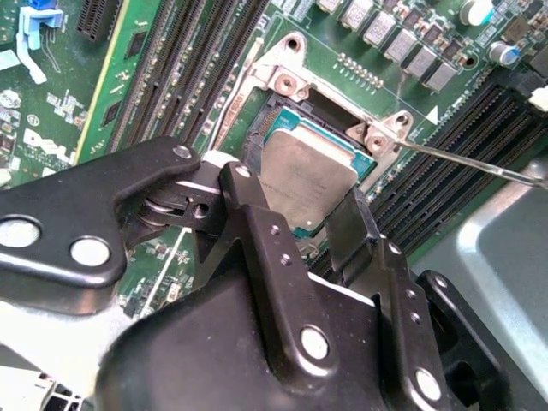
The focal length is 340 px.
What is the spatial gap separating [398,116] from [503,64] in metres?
0.04

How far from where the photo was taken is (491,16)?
12.2 centimetres

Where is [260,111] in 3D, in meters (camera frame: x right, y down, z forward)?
(-0.005, -0.039, 0.144)

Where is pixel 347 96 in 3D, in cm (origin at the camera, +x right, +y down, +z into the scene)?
(3.1, -4.4, 14.0)

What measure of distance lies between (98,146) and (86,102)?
0.073ft

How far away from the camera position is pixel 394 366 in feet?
0.23

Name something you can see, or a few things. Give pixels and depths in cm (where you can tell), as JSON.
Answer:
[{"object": "thin wire locking lever", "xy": [467, 161]}, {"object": "cpu", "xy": [308, 172], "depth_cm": 14.7}]

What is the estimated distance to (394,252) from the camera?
11.6 centimetres

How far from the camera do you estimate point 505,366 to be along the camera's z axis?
3.54 inches

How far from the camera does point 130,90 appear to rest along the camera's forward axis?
13.7 cm

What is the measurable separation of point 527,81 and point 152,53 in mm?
138

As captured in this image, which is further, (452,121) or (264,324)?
(452,121)

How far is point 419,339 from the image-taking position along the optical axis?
7.9 centimetres

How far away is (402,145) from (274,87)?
0.06 metres

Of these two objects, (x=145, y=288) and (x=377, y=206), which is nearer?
(x=377, y=206)

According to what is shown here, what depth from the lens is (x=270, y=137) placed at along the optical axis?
5.55 inches

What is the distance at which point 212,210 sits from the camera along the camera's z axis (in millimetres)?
107

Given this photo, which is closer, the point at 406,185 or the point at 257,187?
the point at 257,187
